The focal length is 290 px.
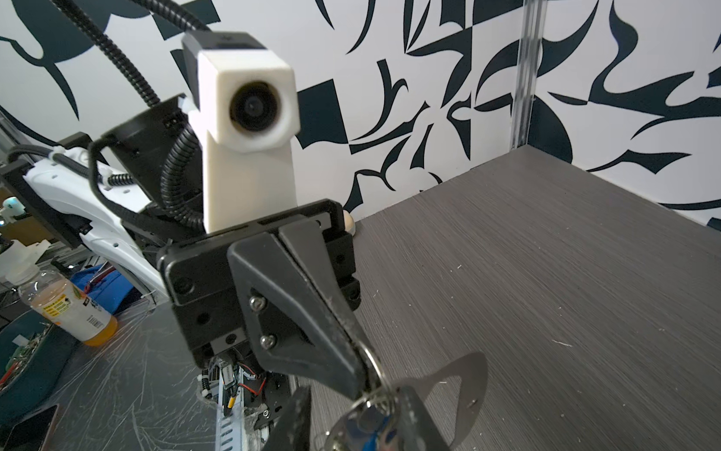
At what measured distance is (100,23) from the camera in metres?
0.448

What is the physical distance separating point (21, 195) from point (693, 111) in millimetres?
966

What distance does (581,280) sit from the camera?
0.470 metres

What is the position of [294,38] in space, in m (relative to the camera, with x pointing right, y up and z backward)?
(-0.124, 0.327, -0.549)

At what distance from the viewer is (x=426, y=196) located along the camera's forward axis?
0.727 metres

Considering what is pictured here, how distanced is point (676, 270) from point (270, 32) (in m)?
0.760

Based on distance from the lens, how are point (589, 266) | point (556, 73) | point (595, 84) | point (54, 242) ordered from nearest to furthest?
point (589, 266), point (595, 84), point (556, 73), point (54, 242)

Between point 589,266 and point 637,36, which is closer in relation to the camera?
point 589,266

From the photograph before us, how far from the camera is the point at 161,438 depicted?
425 millimetres

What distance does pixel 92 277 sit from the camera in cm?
76.6

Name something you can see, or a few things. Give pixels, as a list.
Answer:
- larger ring [371, 366]

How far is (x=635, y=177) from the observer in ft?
1.971

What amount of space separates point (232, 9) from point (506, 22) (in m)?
0.584

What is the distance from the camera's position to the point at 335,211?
0.604 ft

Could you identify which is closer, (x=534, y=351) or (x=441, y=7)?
(x=534, y=351)

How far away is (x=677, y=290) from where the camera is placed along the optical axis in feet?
1.403

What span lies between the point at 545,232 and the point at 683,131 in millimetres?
260

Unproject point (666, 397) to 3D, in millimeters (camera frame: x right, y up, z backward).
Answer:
(357, -188, -340)
